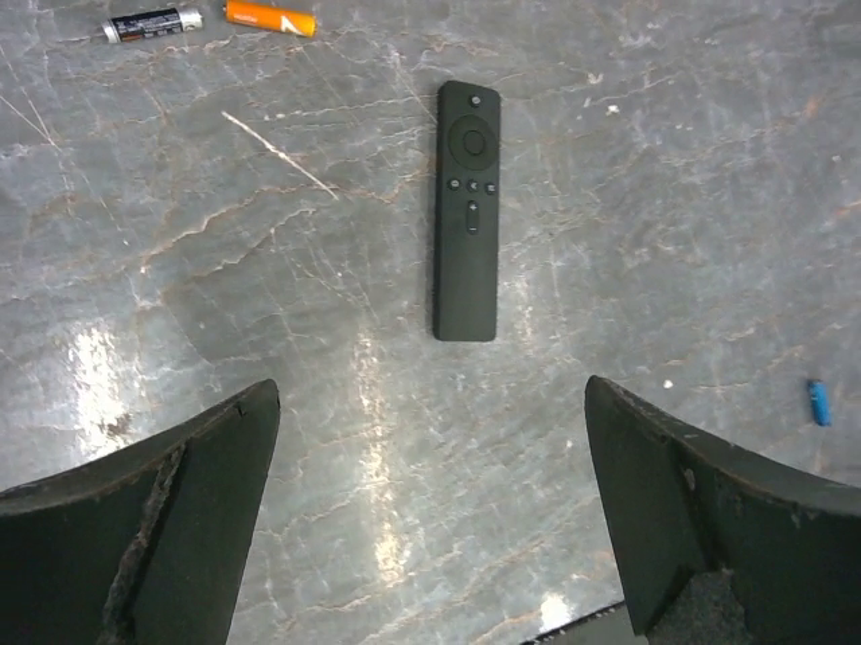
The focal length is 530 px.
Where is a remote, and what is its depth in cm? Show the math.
Position in the image: (467, 128)
Opposite edges: (464, 341), (469, 85)
Apparent size = sqrt((469 - 464)**2 + (341 - 85)**2) = 256 px
Physical size ~ 14.9 cm
Distance from the camera = focal length * physical size / apparent size = 530 * 14.9 / 256 = 30.8 cm
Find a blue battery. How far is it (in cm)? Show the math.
Position in the image: (817, 390)
Opposite edges: (815, 380), (823, 425)
Apparent size = sqrt((823 - 815)**2 + (425 - 380)**2) = 46 px
Physical size ~ 4.2 cm
Distance from the camera = focal length * physical size / apparent size = 530 * 4.2 / 46 = 48.4 cm
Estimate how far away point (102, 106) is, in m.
0.240
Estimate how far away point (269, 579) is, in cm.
27.5
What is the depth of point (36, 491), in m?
0.074
